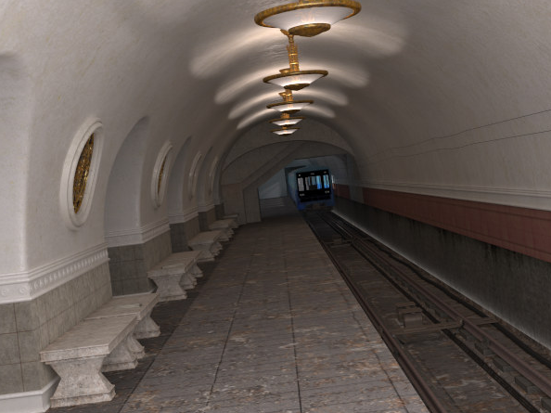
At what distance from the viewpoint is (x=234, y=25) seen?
11.0 m

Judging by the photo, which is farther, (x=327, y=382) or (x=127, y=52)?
(x=127, y=52)

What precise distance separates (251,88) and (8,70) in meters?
13.1

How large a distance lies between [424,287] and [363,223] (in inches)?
719

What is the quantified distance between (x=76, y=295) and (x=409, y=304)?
7710 millimetres

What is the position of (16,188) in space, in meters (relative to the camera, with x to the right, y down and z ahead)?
(-2.22, -0.15, 7.12)

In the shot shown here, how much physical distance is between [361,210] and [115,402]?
28242 millimetres

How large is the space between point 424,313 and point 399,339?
212 cm

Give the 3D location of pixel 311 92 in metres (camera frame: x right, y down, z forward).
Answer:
(0.97, -3.09, 22.14)

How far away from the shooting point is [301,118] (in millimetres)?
21816

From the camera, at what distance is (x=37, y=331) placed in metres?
7.35

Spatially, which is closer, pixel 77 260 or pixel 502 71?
pixel 77 260

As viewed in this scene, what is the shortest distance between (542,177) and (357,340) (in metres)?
3.46

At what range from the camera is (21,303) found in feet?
23.7

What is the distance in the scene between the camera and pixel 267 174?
34.2 meters

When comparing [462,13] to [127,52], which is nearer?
[127,52]

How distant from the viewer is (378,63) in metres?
14.5

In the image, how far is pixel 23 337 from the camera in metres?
7.25

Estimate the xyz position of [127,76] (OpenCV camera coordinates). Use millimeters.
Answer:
(-1653, -1454, 9210)

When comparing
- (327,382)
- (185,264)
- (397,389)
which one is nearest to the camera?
(397,389)

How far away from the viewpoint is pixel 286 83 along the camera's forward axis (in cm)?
1229

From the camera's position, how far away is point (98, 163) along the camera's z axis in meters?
9.36

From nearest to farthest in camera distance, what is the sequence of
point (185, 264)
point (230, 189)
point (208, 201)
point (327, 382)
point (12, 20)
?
1. point (12, 20)
2. point (327, 382)
3. point (185, 264)
4. point (208, 201)
5. point (230, 189)
